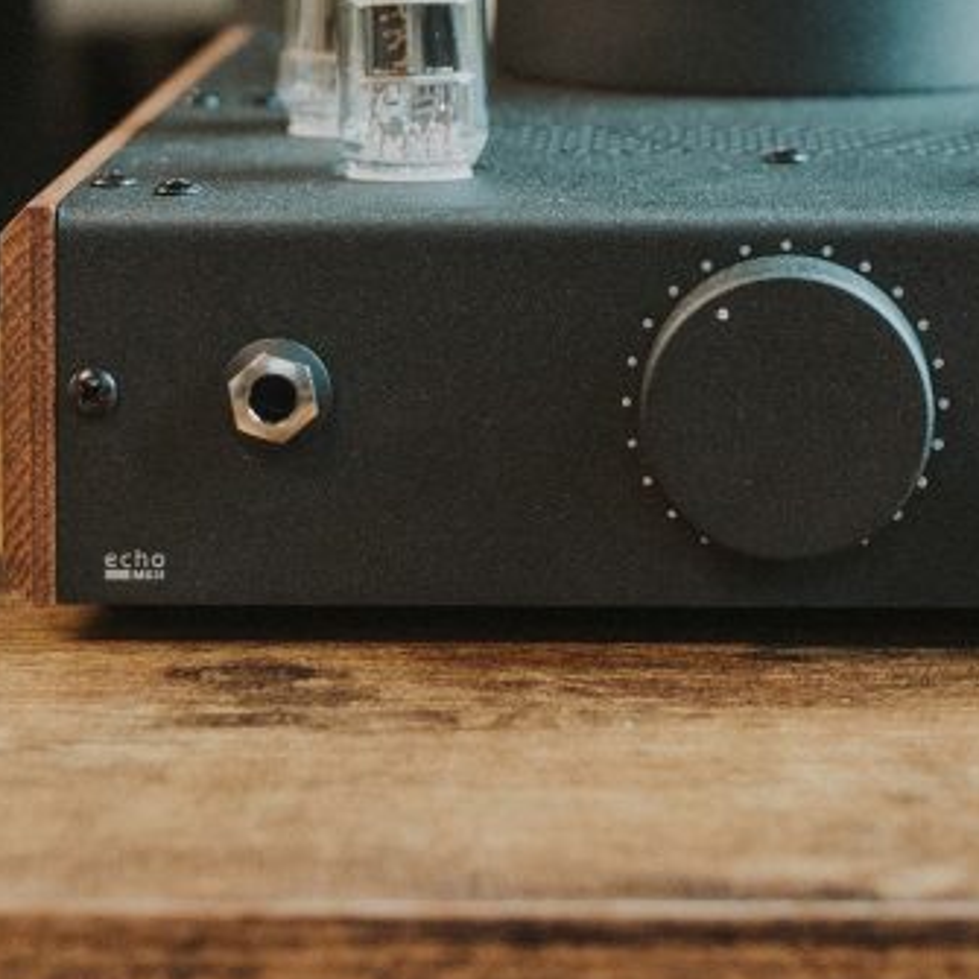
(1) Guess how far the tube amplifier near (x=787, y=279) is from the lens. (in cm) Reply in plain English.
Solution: The estimated depth of the tube amplifier near (x=787, y=279) from the camera is 69.1 cm.
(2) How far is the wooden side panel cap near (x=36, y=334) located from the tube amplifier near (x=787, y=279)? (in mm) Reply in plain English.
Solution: As the crow flies, the wooden side panel cap near (x=36, y=334) to the tube amplifier near (x=787, y=279) is 101 mm.
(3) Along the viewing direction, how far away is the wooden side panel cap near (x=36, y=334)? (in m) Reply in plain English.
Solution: The wooden side panel cap near (x=36, y=334) lies at roughly 0.702 m from the camera.
